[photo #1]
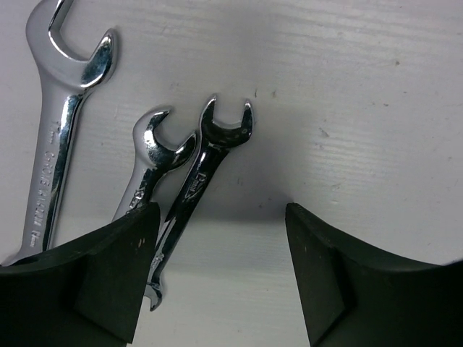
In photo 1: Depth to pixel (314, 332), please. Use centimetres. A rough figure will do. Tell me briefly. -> I'd say 10 cm.
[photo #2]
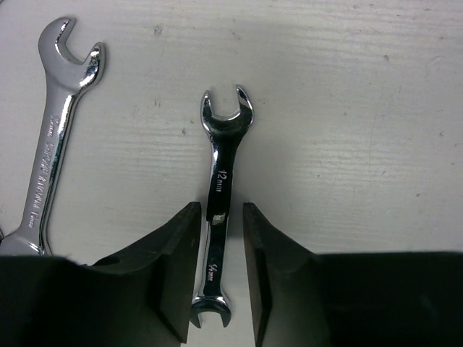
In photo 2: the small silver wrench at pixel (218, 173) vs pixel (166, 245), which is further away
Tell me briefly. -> The small silver wrench at pixel (218, 173) is deeper.
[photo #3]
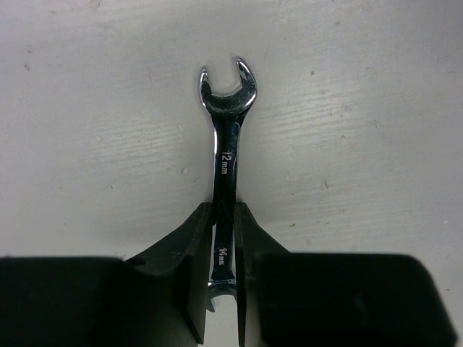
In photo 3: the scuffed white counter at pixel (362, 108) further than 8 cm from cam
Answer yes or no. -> Yes.
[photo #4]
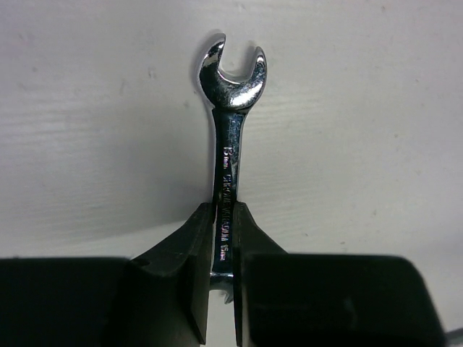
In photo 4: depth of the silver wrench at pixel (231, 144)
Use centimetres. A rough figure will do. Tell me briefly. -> Its depth is about 12 cm.
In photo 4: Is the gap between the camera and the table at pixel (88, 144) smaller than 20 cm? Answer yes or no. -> Yes.
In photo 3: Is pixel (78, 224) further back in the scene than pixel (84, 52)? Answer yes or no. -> Yes.
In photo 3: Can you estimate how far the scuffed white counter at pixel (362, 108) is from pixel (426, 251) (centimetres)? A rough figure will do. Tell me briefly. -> That's roughly 10 cm.
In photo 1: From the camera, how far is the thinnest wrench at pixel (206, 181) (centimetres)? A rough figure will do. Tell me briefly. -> It's roughly 14 cm from the lens.
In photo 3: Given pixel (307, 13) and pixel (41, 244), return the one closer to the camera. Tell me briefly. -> Should be pixel (307, 13).
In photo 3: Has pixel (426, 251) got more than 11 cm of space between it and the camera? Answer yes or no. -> Yes.
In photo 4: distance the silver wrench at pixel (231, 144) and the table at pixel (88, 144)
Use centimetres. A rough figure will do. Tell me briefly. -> Roughly 6 cm.
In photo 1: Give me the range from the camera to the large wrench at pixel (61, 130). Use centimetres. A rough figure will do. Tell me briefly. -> The large wrench at pixel (61, 130) sits about 13 cm away.
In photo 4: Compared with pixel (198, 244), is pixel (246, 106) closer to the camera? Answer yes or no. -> No.
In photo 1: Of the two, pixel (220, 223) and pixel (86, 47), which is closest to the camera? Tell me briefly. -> Closer: pixel (86, 47)
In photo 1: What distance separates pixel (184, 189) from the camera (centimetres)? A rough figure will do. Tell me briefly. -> 14 cm.
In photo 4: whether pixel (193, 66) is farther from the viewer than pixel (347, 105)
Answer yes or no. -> No.
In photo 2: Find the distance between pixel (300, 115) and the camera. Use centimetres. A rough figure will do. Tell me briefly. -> The depth is 12 cm.
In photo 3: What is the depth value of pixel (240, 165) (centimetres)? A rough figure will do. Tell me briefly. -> About 14 cm.
